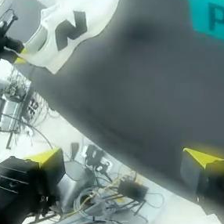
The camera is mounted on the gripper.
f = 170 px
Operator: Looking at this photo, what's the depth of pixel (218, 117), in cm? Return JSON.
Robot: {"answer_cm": 32.1}
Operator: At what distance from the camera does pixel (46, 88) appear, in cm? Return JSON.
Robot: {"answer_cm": 62.8}
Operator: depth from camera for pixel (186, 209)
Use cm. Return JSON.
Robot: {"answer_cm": 89.0}
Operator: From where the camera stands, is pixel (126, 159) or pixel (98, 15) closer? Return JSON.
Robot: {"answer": "pixel (98, 15)"}
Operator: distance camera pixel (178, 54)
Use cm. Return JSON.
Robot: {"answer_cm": 38.2}
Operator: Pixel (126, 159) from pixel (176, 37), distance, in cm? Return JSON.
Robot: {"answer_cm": 35.4}
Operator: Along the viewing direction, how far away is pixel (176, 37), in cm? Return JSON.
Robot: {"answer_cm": 38.7}
